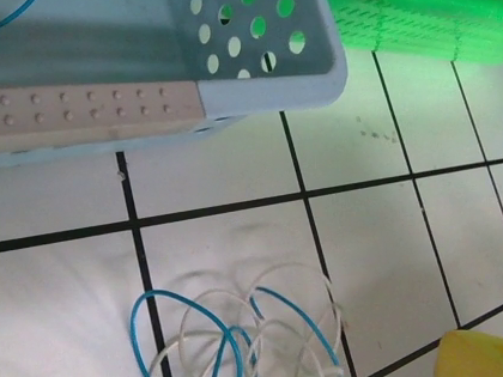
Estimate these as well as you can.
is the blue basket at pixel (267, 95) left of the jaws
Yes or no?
no

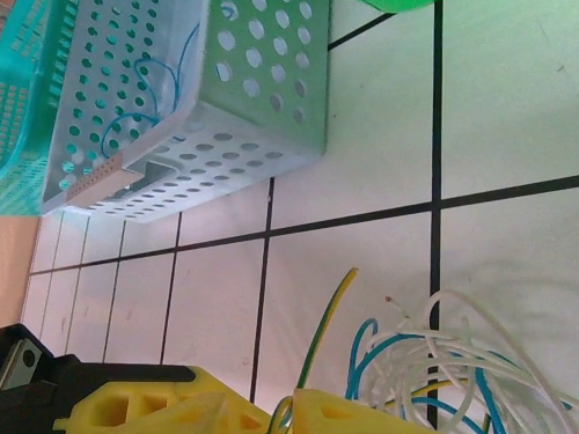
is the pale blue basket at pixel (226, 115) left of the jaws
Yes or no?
yes

